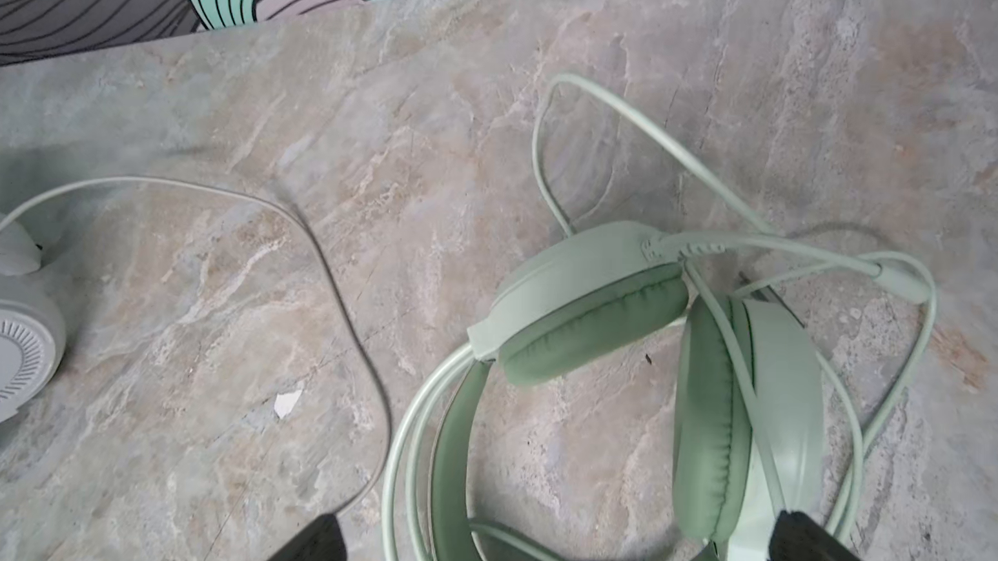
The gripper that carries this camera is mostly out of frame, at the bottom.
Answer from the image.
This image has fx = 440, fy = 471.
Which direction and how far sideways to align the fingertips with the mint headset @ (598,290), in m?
0.02 to the right
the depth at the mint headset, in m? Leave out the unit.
0.18
